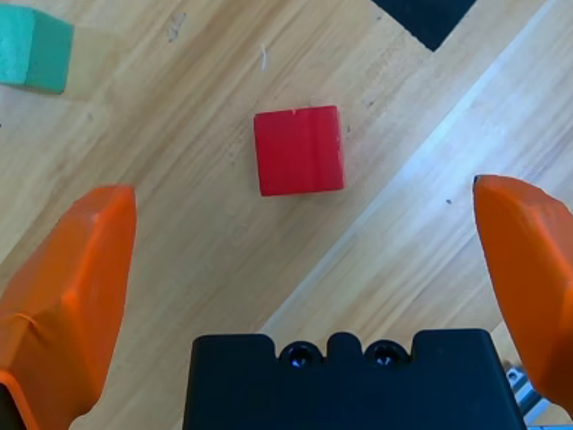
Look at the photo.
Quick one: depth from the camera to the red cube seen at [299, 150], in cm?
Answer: ~27.0 centimetres
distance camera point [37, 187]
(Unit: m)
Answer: ~0.331 metres
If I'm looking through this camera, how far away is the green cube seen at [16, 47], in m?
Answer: ~0.281 metres
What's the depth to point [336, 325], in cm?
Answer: ~31.8 centimetres
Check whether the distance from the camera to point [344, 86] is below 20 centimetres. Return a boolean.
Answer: false
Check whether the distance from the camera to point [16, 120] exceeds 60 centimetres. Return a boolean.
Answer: false
